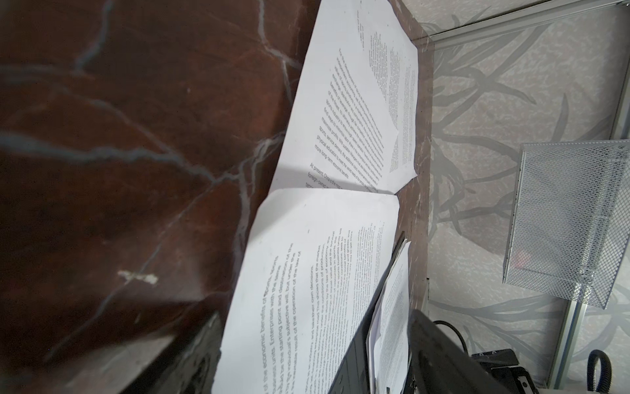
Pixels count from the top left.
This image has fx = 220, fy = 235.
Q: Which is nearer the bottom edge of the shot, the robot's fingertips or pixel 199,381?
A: pixel 199,381
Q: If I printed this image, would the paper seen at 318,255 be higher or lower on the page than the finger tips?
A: higher
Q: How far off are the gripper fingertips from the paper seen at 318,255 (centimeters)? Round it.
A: 7
